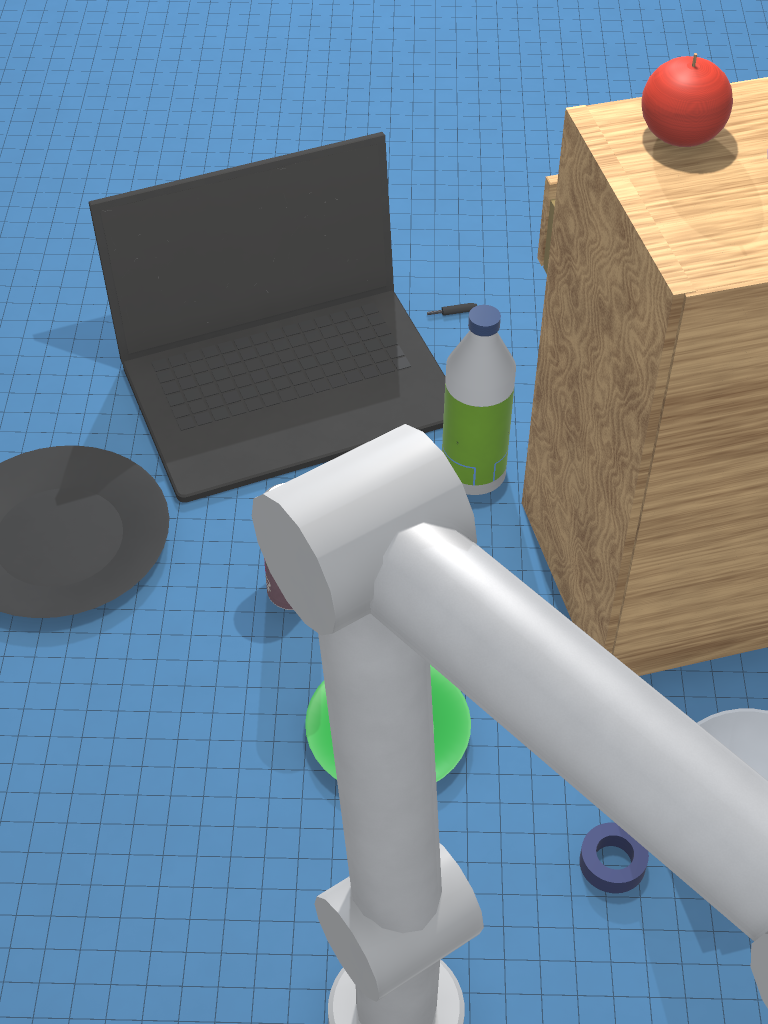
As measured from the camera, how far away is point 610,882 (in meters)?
1.284

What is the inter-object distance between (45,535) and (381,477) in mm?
836

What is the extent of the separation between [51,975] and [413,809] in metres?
0.463

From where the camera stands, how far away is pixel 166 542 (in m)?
1.543

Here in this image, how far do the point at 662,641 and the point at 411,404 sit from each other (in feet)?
1.337

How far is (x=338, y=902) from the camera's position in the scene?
1046mm

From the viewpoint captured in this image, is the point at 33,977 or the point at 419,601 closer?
the point at 419,601

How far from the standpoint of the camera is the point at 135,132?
1.984m

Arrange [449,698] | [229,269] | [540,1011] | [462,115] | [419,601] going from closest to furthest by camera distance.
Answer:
1. [419,601]
2. [540,1011]
3. [449,698]
4. [229,269]
5. [462,115]

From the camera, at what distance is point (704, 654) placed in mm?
1442

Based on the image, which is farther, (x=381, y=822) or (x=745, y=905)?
(x=381, y=822)

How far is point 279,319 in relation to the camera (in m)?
1.737

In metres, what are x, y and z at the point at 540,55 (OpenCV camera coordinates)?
(0.213, -0.623, 2.101)

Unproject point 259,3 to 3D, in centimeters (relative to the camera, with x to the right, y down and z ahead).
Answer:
(-17.6, -72.0, 218.1)

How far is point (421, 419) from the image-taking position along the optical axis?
5.374 feet

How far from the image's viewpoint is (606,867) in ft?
4.240

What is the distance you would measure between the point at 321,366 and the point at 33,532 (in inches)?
14.38
